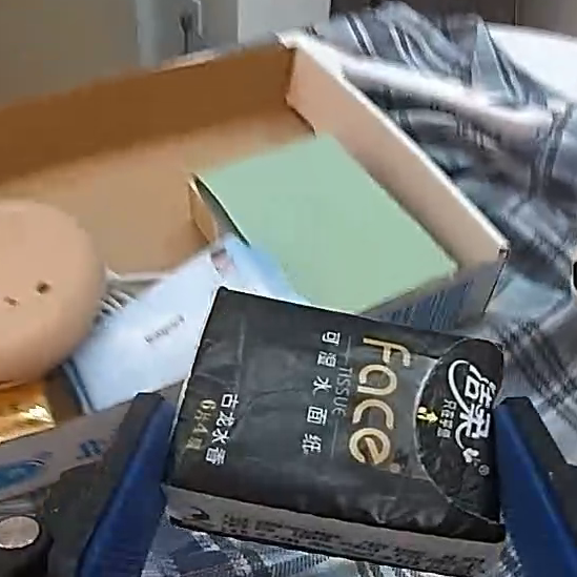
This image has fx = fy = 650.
[request] Does moving the cardboard box at (x=116, y=152) to where the tan round plush is mean moving it farther from the camera or closer to the camera?
[reply] Closer.
[request] To be at the cardboard box at (x=116, y=152), must the black tissue pack go farther from the camera or closer to it?
[reply] Farther.
[request] On the screen, which way vertically is the black tissue pack from the cardboard box at (x=116, y=152)? Up or down?
[reply] Down.
[request] Which direction, right or left, would a robot push the black tissue pack to get it to the tan round plush?
[reply] Left.
[request] Locate the black tissue pack first; is the cardboard box at (x=116, y=152) on its left or right side in the image?
[reply] Left.
[request] Considering only width, is the black tissue pack narrow enough to pass between fingers opened to 100 mm? Yes or no?
[reply] Yes.
